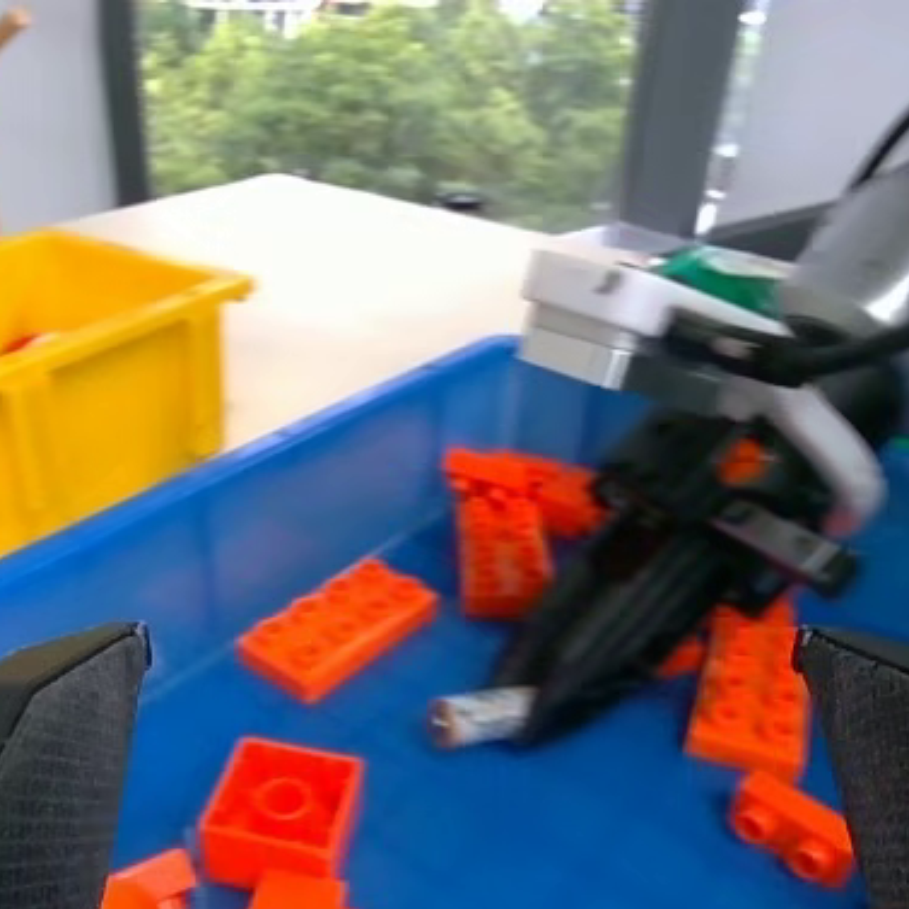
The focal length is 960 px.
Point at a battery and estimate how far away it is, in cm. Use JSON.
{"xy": [481, 717], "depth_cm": 25.7}
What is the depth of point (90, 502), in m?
0.350
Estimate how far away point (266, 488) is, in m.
0.284
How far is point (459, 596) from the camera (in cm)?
31.9
